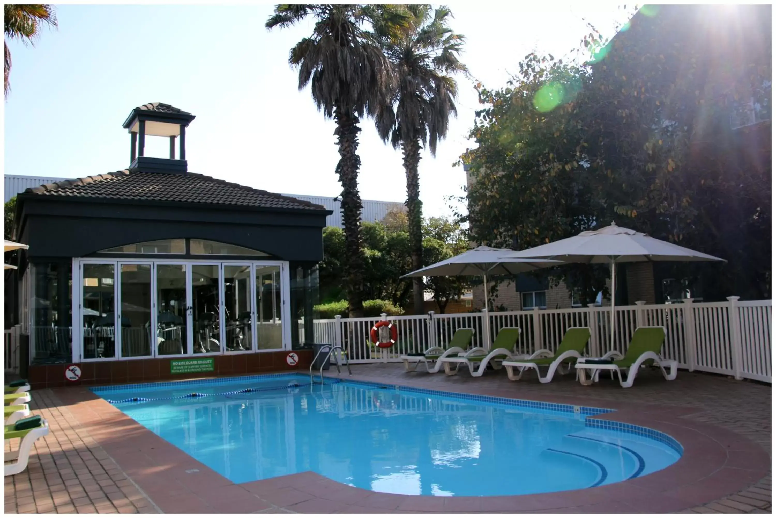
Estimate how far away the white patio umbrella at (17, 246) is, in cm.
730.9
